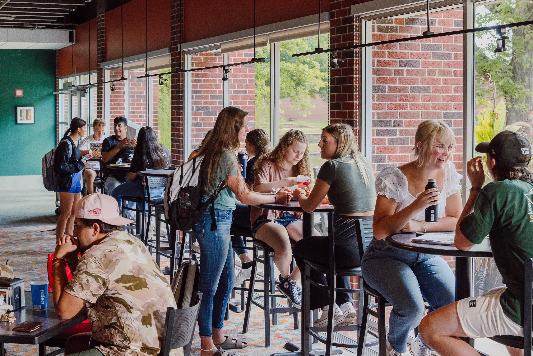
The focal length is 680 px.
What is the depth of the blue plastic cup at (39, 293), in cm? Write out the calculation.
Edges: (38, 280), (41, 310)
True span: about 12.1 cm
Apparent span = sqrt((41 - 38)^2 + (310 - 280)^2) = 30 px
Distance = focal length * true span / apparent span = 680 * 12.1 / 30 = 274.3 cm
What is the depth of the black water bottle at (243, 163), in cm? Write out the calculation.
Edges: (239, 152), (245, 179)
True span: about 26.2 cm
Apparent span = sqrt((245 - 239)^2 + (179 - 152)^2) = 28 px
Distance = focal length * true span / apparent span = 680 * 26.2 / 28 = 636.3 cm
